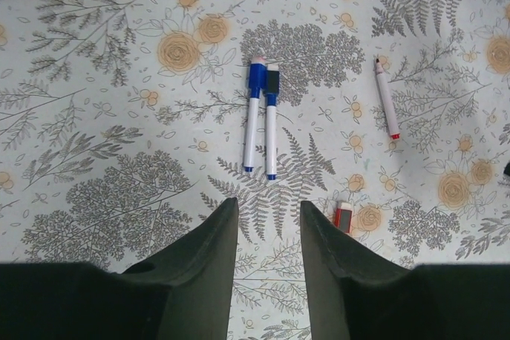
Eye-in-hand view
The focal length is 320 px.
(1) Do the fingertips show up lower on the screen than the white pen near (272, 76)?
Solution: yes
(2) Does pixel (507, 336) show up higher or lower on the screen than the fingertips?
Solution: lower
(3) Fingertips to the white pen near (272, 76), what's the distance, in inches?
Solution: ~7.6 inches
